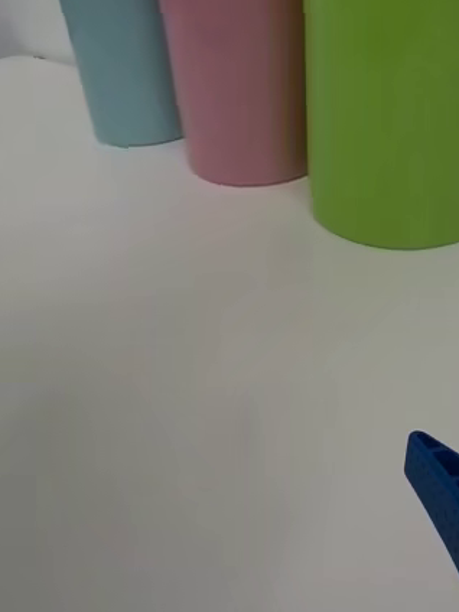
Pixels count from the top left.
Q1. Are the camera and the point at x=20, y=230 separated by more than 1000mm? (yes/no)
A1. no

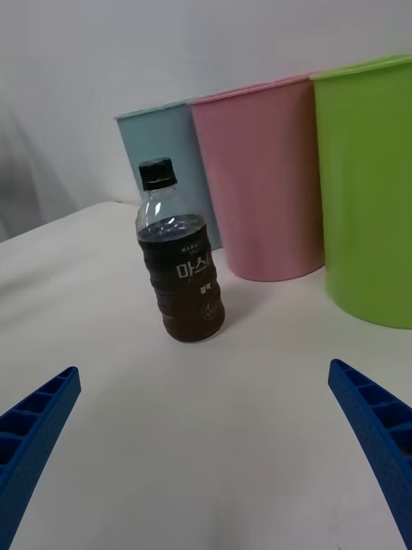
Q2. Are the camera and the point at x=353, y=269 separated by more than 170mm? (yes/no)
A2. yes

